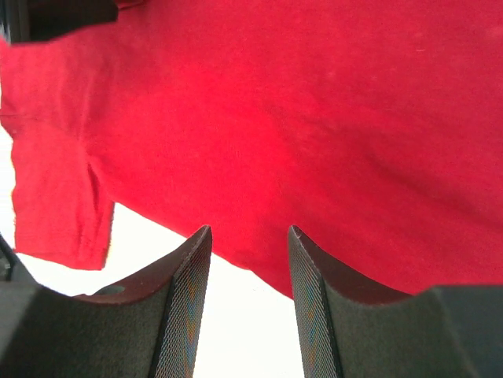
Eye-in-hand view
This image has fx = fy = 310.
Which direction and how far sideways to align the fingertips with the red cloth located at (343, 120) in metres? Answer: 0.058 metres to the right, more or less.
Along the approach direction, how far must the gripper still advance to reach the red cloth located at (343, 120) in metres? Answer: Close to 0.076 metres.
